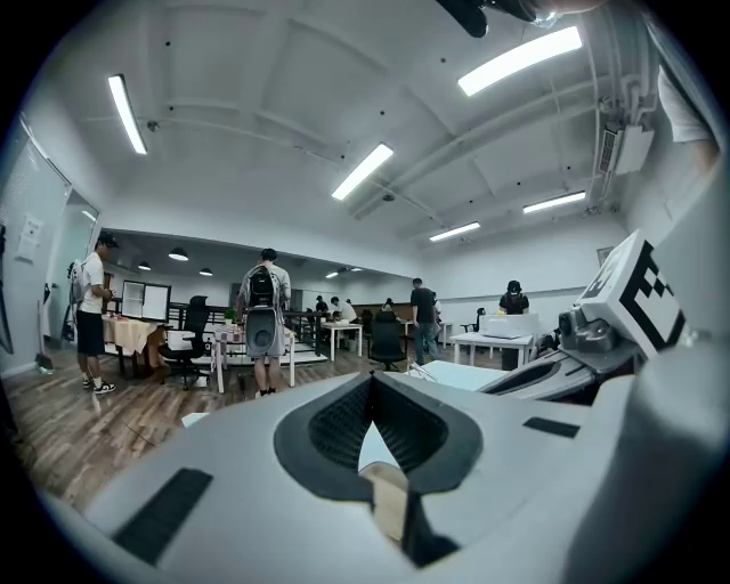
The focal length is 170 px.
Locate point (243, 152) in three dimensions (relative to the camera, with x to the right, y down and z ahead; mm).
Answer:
(-2106, -2341, 2078)

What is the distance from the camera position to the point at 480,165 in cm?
215.3

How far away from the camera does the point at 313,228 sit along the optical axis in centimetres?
331.9

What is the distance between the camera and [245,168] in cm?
242.1

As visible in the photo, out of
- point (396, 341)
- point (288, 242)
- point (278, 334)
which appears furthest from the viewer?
point (288, 242)

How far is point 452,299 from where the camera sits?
15.346 ft

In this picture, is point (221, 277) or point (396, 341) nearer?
point (396, 341)

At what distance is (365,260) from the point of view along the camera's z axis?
4.06 m

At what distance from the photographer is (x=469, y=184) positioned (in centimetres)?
262.8

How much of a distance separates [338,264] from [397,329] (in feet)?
6.43

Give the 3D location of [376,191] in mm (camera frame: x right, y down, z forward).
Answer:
(196, -1957, 3142)

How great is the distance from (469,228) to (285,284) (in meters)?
3.45

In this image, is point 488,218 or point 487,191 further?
point 488,218

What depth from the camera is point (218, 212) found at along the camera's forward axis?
2.25m

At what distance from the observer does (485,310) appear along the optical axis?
394.0cm

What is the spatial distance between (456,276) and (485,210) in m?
1.99

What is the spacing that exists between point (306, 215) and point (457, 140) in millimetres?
2937
